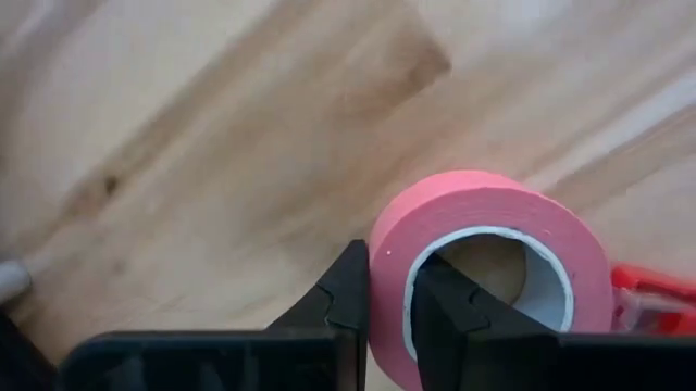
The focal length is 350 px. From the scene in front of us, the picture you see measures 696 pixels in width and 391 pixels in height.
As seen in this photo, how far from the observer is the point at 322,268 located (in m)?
0.10

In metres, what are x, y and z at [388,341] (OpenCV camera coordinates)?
(0.009, 0.033, 0.082)

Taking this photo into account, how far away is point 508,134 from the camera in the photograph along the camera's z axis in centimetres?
9.2

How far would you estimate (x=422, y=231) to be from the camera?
79 millimetres

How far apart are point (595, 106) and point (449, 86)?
1.46 inches

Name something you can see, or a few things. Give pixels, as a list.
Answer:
- pink tape roll (491,235)

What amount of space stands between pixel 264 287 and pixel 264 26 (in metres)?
0.07

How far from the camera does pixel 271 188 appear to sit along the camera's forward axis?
10.1cm

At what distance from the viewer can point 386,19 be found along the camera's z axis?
0.09 meters

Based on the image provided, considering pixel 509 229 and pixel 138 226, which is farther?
pixel 138 226

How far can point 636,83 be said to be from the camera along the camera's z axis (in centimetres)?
8.7

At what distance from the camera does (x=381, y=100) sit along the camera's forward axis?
0.09 m

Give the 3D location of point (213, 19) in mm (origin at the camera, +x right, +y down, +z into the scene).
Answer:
(-36, -48, 93)

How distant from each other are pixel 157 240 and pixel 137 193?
0.050 ft

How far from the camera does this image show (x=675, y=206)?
92mm

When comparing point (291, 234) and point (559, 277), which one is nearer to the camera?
point (559, 277)

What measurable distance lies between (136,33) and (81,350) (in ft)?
0.30
